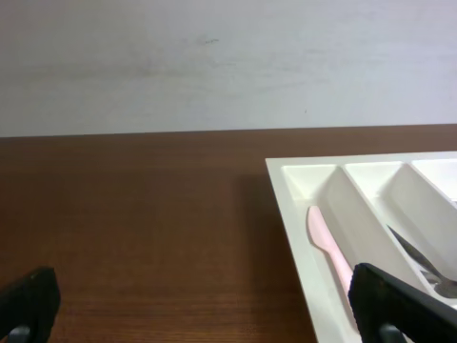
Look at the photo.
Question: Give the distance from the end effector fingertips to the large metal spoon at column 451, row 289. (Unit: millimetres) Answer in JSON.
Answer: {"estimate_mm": 293}

